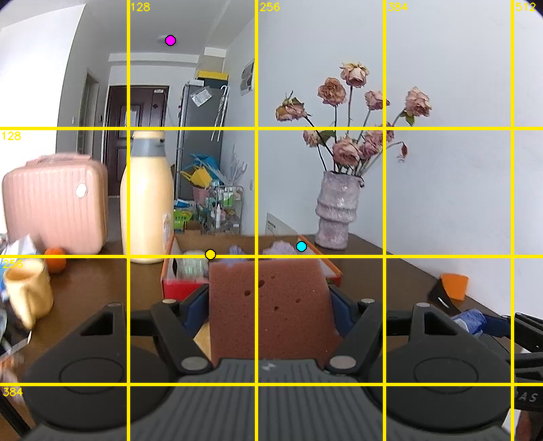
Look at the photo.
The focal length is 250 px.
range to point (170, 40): 290 centimetres
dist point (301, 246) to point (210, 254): 23 centimetres
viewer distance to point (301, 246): 65 centimetres
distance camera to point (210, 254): 62 centimetres
